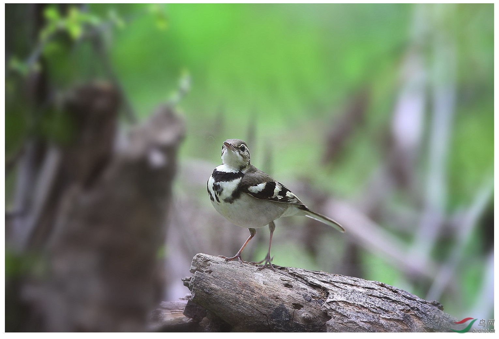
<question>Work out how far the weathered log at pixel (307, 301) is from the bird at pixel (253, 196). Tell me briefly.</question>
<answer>Just about 12.6 centimeters.</answer>
